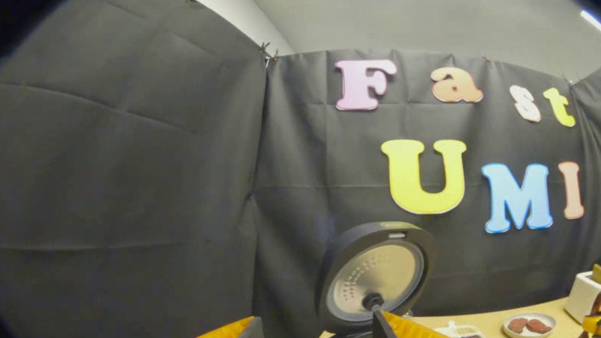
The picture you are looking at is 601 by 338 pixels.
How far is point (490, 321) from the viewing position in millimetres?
435

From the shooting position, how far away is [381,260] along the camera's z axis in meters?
0.389

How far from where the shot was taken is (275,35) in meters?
2.428

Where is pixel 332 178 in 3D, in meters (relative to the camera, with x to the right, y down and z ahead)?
(0.128, 0.041, 0.941)

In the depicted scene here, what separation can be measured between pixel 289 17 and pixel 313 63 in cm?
182.9

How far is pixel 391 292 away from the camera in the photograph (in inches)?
15.99

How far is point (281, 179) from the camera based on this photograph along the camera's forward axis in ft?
3.254

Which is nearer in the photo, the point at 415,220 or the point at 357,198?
the point at 415,220

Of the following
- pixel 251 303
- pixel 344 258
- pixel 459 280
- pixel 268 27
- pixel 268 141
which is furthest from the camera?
pixel 268 27

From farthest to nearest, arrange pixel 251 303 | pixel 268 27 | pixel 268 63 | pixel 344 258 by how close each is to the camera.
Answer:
pixel 268 27 > pixel 268 63 > pixel 251 303 > pixel 344 258

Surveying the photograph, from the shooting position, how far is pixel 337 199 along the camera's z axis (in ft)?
2.962

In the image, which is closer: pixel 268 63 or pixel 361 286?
pixel 361 286

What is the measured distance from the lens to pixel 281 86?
1180mm

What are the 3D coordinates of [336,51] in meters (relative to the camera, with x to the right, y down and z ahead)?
(0.186, -0.764, 1.202)

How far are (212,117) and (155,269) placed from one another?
2.096ft

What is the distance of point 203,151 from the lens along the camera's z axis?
806mm

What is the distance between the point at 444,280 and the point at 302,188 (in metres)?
0.689

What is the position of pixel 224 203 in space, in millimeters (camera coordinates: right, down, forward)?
(-286, 139, 858)

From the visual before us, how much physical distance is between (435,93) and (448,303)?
1.026m

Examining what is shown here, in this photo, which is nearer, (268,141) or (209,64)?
(209,64)

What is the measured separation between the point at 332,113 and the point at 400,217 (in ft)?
1.935

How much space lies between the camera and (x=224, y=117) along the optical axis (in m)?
0.933

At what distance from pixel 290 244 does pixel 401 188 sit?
50.1 cm
